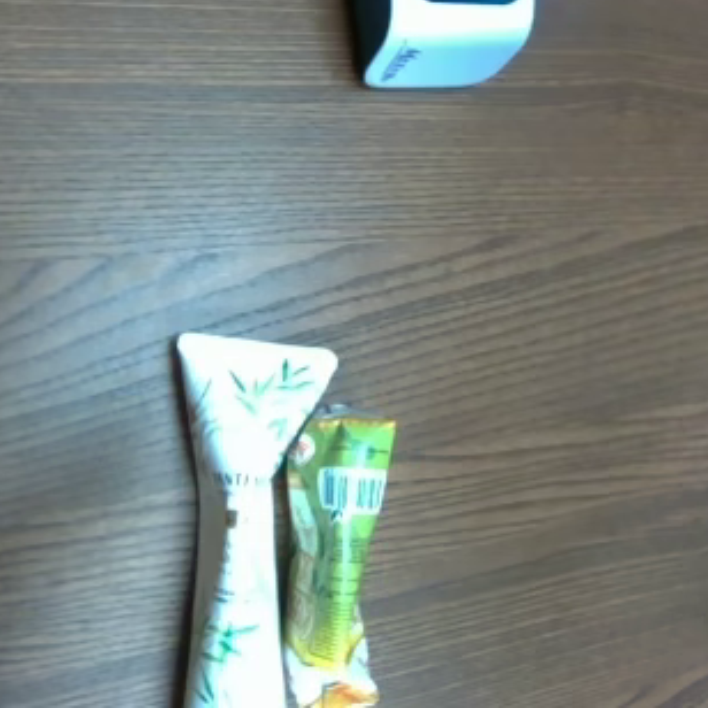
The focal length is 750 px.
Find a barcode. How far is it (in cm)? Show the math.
Pixel: (352, 488)
Endpoints: (320, 490), (382, 490)
Size in pixels = 382 - 320 = 62 px
Actual size ≈ 2.8 cm
Distance from the camera = focal length * actual size / size in pixels = 750 * 2.8 / 62 = 33.9 cm
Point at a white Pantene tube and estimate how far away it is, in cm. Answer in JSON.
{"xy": [256, 382], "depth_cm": 35.5}
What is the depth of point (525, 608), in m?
0.431
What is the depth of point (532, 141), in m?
0.472
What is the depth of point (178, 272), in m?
0.381
